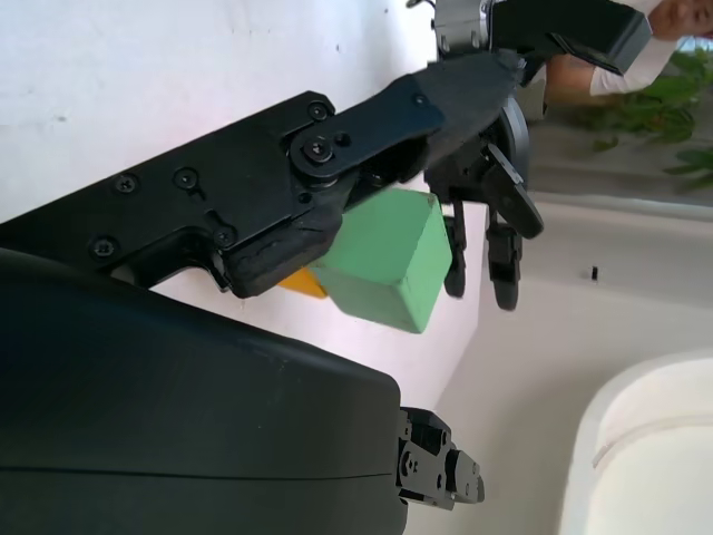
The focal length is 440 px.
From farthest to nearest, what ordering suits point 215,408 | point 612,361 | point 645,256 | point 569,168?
point 569,168
point 645,256
point 612,361
point 215,408

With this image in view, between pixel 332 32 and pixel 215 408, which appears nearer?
pixel 215 408

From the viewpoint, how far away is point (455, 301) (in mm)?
751

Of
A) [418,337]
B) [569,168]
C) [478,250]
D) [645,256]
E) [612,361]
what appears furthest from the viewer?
[569,168]

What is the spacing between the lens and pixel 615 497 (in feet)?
2.62

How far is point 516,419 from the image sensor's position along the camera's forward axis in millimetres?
955

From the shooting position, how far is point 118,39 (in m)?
0.19

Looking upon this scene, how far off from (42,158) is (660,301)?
49.82 inches

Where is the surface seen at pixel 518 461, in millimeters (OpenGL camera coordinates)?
(312, -394, -888)

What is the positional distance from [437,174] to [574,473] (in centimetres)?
64.8

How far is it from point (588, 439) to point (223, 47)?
2.733 feet

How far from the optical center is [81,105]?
0.19 meters

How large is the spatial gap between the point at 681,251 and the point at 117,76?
4.578ft

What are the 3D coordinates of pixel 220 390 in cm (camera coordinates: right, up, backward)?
(-2.0, -1.7, -6.1)

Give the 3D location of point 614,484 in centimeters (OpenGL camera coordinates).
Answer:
(46.7, -40.5, -81.5)

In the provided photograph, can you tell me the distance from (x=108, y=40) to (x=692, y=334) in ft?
3.99

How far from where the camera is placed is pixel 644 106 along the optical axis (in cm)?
123.5

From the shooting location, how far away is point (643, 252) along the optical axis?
122.1cm

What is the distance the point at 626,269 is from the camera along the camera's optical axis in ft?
3.90

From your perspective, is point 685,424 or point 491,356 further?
point 491,356

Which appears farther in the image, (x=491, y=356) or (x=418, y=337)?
(x=491, y=356)

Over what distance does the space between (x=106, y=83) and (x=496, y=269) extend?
301 millimetres

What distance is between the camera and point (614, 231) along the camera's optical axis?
131.0 cm
